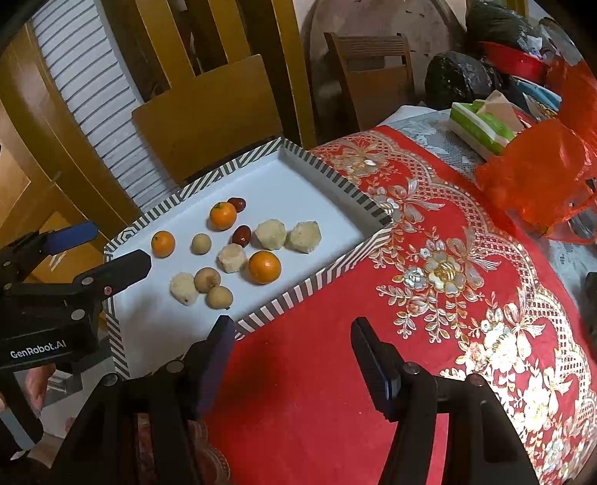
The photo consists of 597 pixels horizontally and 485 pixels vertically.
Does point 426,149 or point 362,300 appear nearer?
point 362,300

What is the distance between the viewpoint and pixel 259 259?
0.22m

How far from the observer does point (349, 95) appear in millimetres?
651

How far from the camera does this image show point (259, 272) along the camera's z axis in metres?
0.22

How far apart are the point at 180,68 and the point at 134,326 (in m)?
0.63

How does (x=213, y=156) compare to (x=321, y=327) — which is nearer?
(x=321, y=327)

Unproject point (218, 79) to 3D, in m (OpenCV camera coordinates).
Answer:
(-0.211, -0.451, 0.509)

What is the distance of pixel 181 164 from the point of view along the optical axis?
59.7 centimetres

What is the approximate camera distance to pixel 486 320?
0.586ft

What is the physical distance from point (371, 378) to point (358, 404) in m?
0.12

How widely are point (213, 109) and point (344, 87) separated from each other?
16.36 inches

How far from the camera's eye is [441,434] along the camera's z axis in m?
0.13

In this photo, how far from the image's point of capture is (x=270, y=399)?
0.17m

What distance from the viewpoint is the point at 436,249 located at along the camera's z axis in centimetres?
23.6

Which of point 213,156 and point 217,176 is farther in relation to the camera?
point 213,156

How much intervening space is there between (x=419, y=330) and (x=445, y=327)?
0.096 feet

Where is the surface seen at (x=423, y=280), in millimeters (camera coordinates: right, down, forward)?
(130, 38, 218)

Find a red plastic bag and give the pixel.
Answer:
(542, 177)
